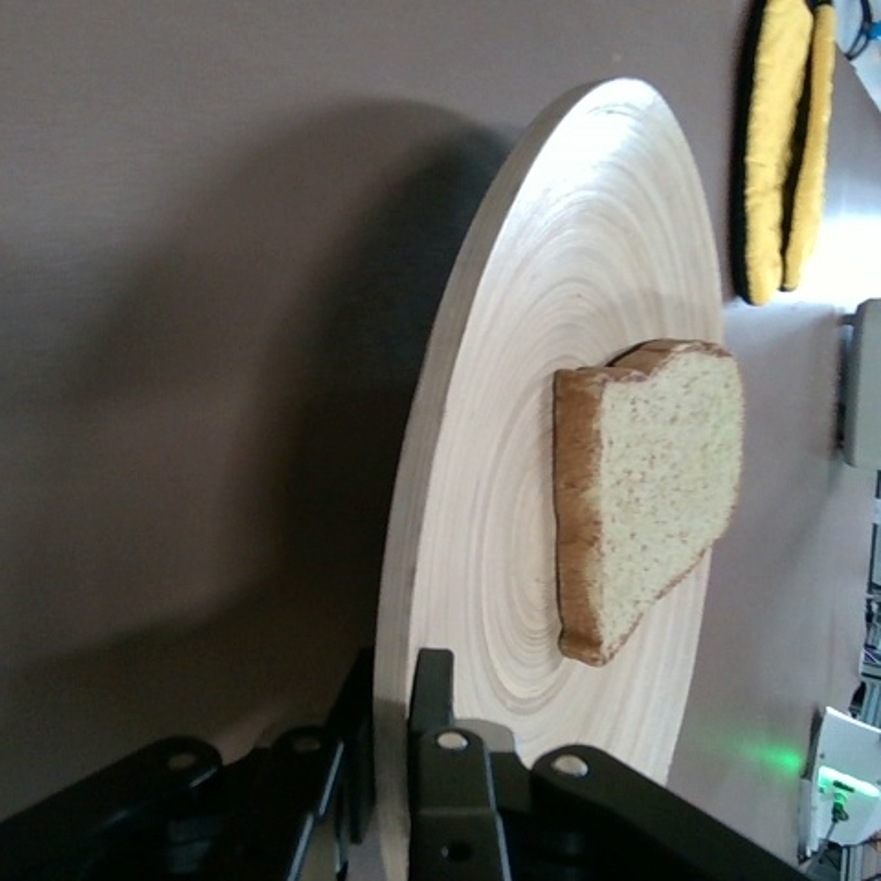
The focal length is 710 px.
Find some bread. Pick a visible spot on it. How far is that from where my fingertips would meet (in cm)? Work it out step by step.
Where the fingertips would meet: pixel (399, 717), depth ≈ 16.4 cm
Bread: pixel (648, 426), depth ≈ 27.5 cm
Ahead = object depth - fingertip depth = 27.5 - 16.4 = 11.1 cm
Right of the fingertips ≈ 8.9 cm
Down from the fingertips ≈ -7.1 cm
Distance = √(ahead² + right² + down²) = √(11.1² + 8.9² + (-7.1)²) = 15.9 cm
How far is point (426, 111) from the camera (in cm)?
22.1
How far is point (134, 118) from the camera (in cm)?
14.5
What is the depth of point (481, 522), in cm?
21.6
